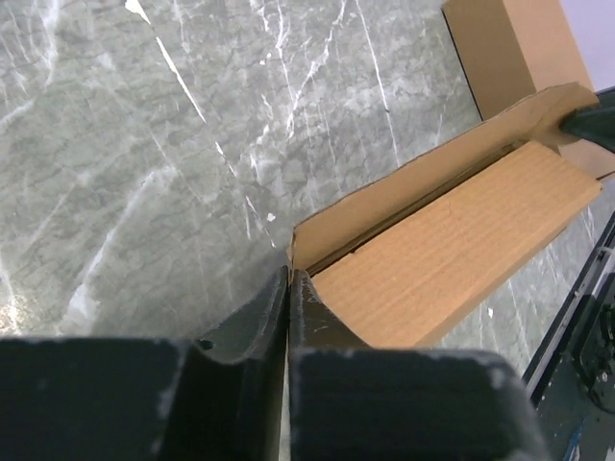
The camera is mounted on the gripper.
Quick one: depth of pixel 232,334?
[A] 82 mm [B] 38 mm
A
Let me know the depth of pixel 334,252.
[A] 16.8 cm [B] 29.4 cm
A
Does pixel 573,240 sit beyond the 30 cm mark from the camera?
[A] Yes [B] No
A
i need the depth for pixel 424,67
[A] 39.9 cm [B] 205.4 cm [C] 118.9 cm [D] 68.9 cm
A
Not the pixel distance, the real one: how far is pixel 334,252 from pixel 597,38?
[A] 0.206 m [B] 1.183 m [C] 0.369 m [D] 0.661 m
D
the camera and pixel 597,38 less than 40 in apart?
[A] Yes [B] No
A
